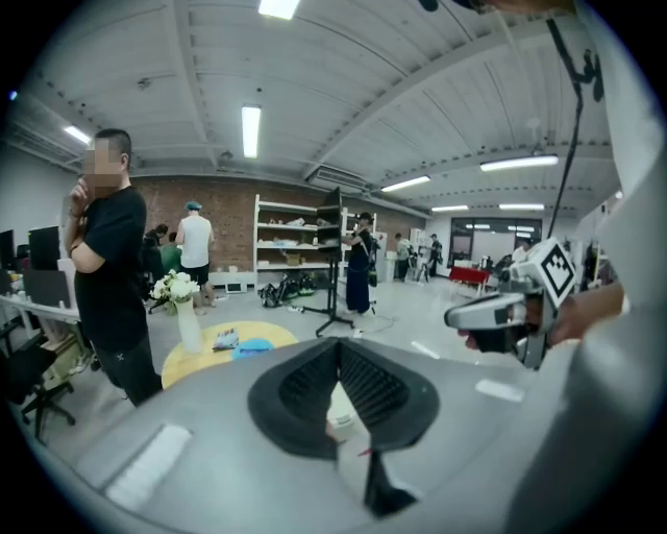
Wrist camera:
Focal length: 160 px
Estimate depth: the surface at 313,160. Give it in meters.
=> 2.929 m
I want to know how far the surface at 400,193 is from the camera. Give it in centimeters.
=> 465.5 cm
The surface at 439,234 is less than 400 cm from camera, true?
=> No
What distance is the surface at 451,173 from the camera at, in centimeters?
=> 273.1 cm
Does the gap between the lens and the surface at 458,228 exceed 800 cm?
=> No
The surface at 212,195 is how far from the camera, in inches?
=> 108.4 in
